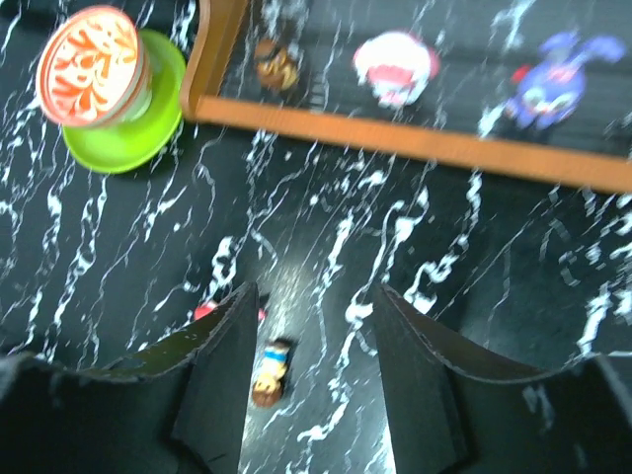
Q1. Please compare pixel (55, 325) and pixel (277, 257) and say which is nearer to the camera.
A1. pixel (277, 257)

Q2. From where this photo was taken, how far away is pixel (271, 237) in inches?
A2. approximately 13.3 in

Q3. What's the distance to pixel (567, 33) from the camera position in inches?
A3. approximately 11.7 in

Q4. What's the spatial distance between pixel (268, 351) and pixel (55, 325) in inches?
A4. approximately 9.4 in

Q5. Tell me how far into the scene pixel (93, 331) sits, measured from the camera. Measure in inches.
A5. approximately 14.7 in

